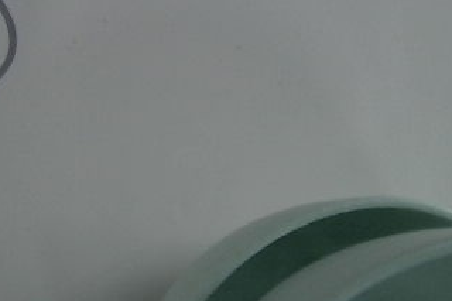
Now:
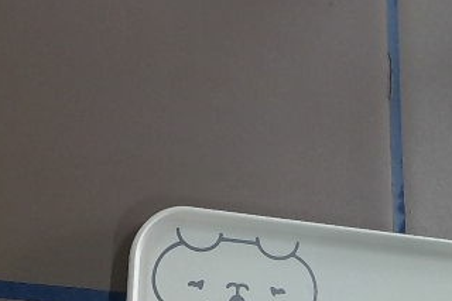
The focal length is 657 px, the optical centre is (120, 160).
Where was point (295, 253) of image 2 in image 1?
out of view
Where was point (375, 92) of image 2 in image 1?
out of view
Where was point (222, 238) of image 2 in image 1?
out of view
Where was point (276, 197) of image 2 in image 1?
out of view
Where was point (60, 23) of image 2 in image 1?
out of view
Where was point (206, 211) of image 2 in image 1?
out of view
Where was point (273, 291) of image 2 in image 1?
out of view
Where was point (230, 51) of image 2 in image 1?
out of view
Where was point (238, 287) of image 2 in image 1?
out of view
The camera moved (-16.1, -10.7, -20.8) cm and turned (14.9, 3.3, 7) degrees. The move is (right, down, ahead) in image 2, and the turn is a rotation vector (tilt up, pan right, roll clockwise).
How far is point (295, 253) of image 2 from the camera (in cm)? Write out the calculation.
In image 1: out of view, so can't triangulate
Estimated depth: about 42.1 cm
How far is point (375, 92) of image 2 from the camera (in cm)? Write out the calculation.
In image 1: out of view, so can't triangulate
Estimated depth: about 46.8 cm
